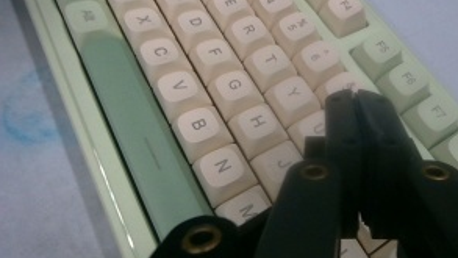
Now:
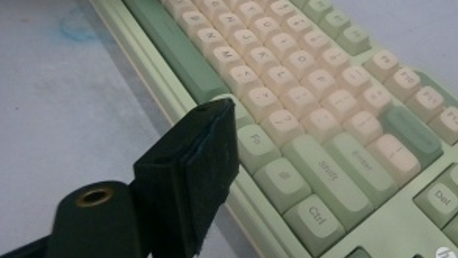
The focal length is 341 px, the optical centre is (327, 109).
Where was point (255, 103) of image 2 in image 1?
out of view
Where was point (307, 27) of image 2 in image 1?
hidden
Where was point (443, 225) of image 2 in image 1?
out of view
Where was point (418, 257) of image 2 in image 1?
out of view
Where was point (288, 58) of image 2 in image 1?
hidden
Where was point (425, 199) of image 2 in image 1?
out of view
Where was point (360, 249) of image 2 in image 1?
out of view
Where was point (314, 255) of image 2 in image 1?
out of view
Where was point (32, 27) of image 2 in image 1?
out of view
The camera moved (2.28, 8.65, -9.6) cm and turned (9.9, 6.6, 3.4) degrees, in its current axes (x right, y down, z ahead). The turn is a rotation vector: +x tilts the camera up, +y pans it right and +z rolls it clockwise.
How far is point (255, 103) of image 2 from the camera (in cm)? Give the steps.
In image 1: out of view, so can't triangulate
Depth ≈ 17.7 cm
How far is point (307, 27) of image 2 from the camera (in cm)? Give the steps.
In image 1: hidden, so can't triangulate
Depth ≈ 22.6 cm
